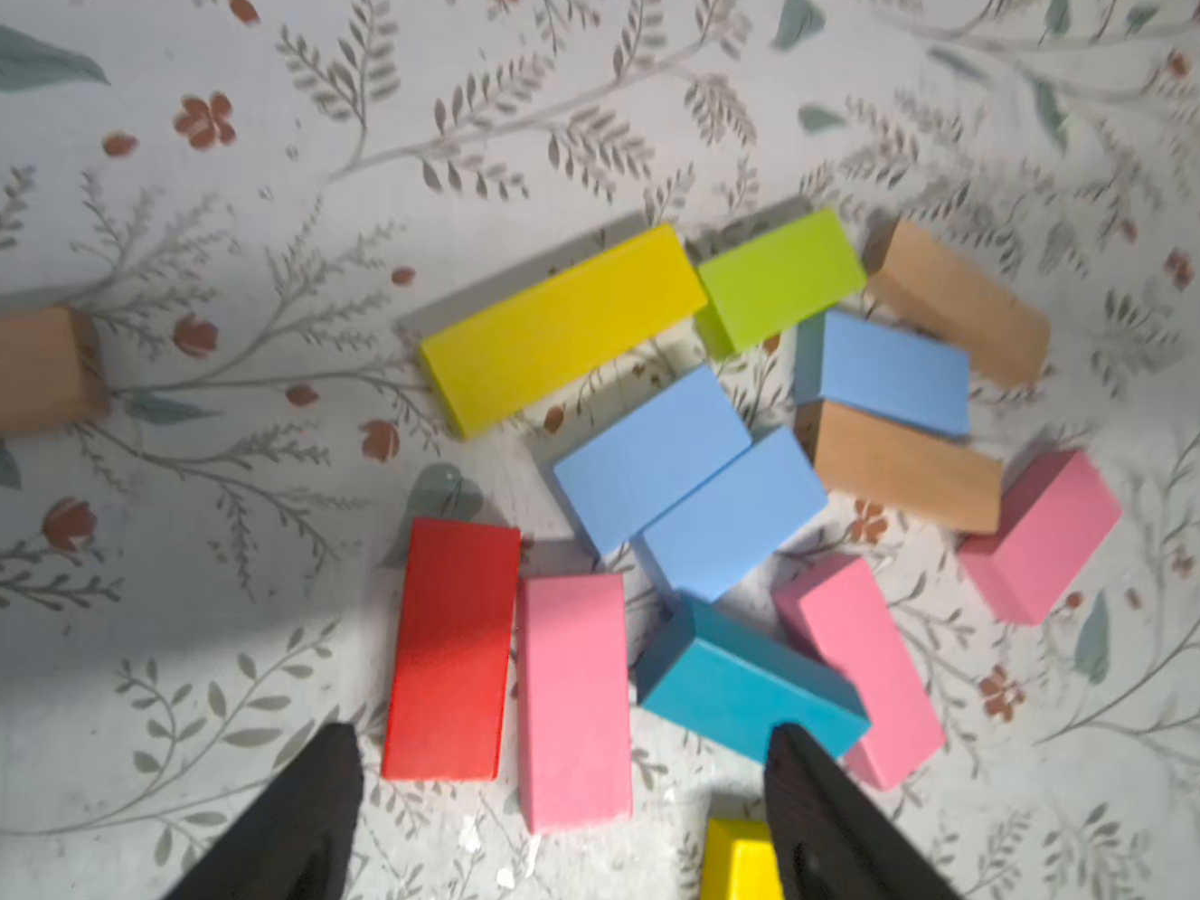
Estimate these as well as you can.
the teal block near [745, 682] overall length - 6.4 centimetres.
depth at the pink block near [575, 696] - 16.5 centimetres.
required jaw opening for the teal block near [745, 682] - 3.2 centimetres.
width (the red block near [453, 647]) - 2.9 centimetres.
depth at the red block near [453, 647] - 15.8 centimetres.
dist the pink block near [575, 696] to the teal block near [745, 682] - 4.7 centimetres.
